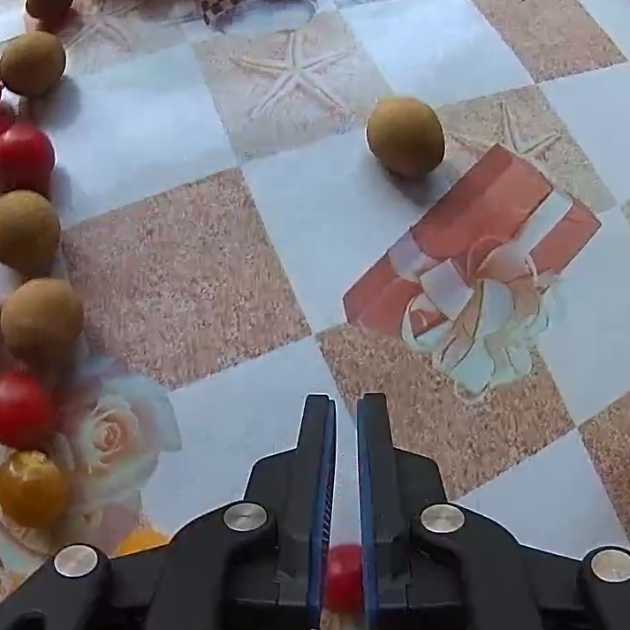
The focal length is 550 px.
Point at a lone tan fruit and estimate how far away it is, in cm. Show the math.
Location: (403, 136)
Endpoints: (380, 100), (431, 172)
Span in pixels = sqrt((431 - 380)^2 + (172 - 100)^2) = 88 px
Actual span: about 2.9 cm
Distance from the camera = focal length * actual span / span in pixels = 550 * 2.9 / 88 = 18.1 cm
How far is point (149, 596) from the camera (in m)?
0.064
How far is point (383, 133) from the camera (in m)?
0.174
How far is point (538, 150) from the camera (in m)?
0.203
